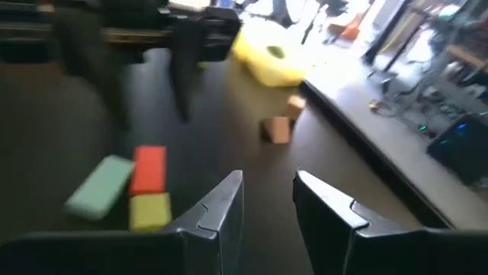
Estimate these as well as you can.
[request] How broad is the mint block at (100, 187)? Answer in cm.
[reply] 4 centimeters.
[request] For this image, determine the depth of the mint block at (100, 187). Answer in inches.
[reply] 9 inches.
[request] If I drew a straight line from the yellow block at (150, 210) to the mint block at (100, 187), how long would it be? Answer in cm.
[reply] 6 centimeters.
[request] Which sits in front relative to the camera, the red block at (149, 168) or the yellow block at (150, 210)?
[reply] The yellow block.
